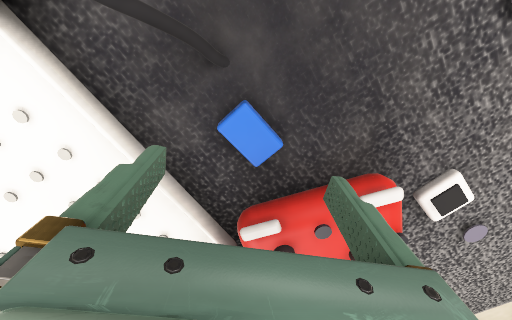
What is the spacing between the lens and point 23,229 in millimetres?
252

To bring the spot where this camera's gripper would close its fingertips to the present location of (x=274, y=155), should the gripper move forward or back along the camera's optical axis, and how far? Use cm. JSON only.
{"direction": "forward", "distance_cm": 7.7}

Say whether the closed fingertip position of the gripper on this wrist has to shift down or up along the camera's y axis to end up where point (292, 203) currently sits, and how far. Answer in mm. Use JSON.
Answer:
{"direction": "down", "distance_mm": 33}

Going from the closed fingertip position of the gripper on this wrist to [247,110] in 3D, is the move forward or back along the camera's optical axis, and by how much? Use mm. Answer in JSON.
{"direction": "forward", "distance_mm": 40}

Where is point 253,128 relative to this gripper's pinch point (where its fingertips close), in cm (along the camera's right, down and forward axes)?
(0.2, -3.8, 4.8)

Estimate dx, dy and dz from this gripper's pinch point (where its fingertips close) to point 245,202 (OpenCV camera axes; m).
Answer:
(-0.008, 0.038, 0.101)

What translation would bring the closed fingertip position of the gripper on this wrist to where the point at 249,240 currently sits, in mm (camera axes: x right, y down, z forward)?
(-2, 64, 54)

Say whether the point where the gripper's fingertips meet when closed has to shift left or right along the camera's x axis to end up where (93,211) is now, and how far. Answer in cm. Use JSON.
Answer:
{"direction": "left", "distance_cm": 5.4}

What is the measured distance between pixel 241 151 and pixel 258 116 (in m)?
0.036

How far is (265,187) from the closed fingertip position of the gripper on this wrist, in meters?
0.096

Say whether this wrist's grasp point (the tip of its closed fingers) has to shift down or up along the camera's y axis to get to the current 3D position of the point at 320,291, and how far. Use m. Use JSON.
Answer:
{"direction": "down", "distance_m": 0.023}

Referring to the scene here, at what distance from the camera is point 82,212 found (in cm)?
7.9

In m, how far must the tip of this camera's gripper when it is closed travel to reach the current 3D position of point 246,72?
0.095

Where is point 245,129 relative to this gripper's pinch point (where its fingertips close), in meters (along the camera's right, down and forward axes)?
(-0.005, -0.037, 0.048)

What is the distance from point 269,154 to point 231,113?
5.2 cm

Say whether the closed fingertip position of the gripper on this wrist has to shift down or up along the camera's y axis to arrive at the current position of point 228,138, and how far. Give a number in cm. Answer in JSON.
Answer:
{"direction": "up", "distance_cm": 2.9}

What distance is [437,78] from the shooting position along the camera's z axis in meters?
0.202

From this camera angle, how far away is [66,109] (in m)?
0.197

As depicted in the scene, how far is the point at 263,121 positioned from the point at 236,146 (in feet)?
0.111

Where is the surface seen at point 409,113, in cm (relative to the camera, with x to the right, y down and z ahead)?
(14.8, -4.5, 21.5)
